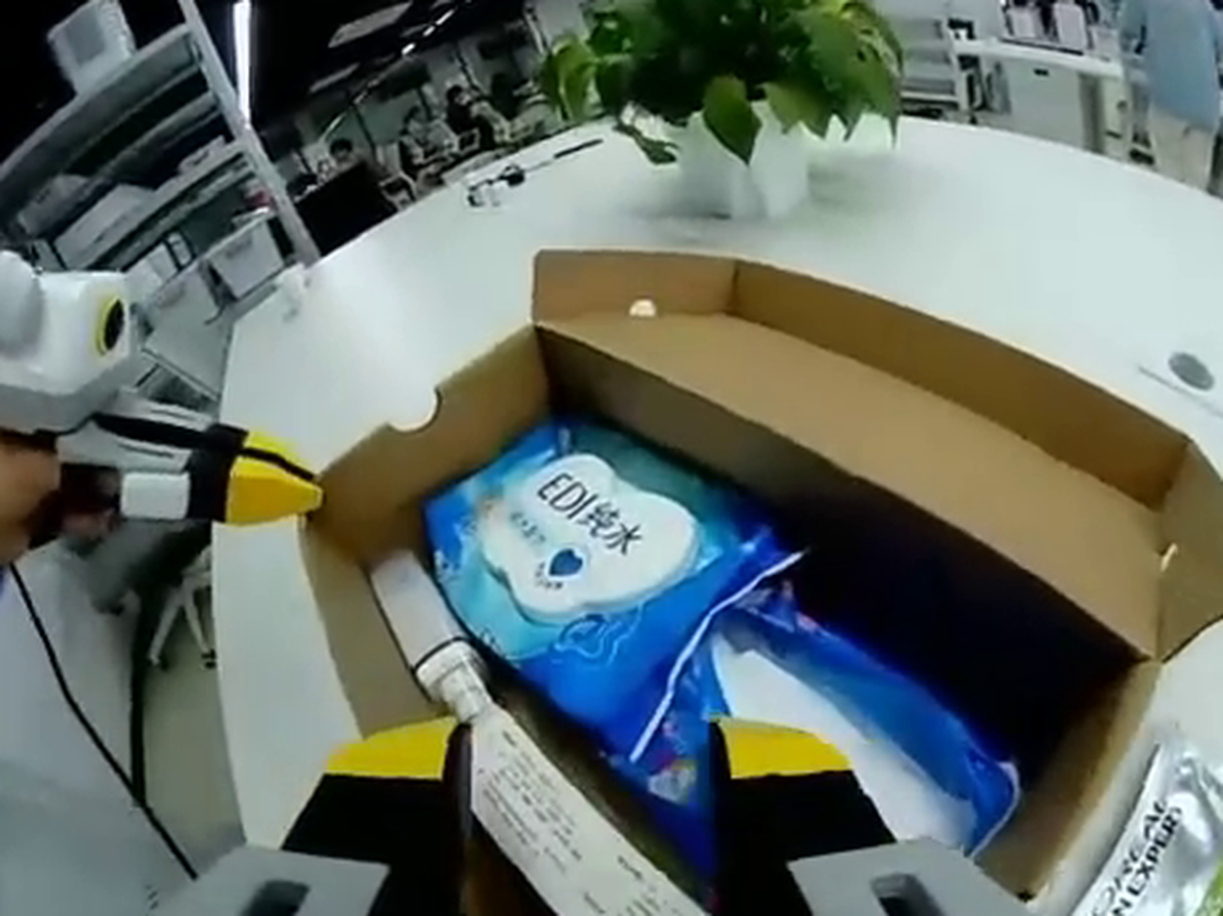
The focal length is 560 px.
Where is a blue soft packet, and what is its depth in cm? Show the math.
Location: (591, 554)
Endpoints: (501, 659), (671, 462)
Size in pixels = sqrt((671 - 501)**2 + (659 - 462)**2) = 260 px
Physical size ~ 10.6 cm
Depth = focal length * physical size / size in pixels = 560 * 10.6 / 260 = 22.8 cm
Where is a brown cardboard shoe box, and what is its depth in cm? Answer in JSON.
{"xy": [1009, 528], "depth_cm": 12.1}
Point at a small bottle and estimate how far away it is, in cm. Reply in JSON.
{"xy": [438, 649], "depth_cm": 22.6}
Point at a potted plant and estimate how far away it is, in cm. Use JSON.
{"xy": [745, 54], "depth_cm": 36.9}
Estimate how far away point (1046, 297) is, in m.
0.290
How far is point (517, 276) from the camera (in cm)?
60.6
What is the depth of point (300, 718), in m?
0.260
